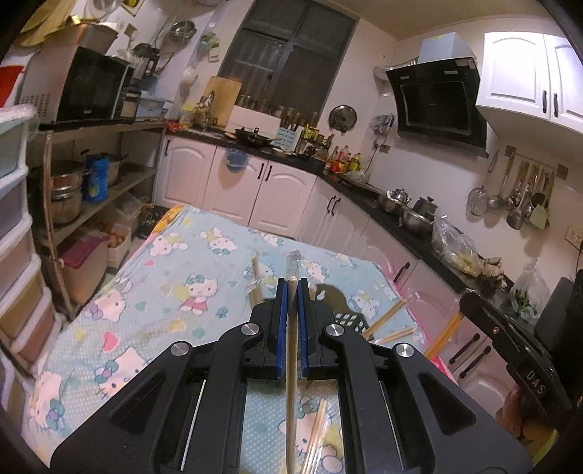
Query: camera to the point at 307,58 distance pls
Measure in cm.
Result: 183.8 cm
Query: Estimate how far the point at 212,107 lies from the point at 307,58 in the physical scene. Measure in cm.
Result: 112.2 cm
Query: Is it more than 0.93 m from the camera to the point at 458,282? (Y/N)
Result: N
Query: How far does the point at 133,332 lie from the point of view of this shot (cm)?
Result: 26.2 cm
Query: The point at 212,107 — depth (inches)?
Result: 69.4 in
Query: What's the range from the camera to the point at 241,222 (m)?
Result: 1.824 m
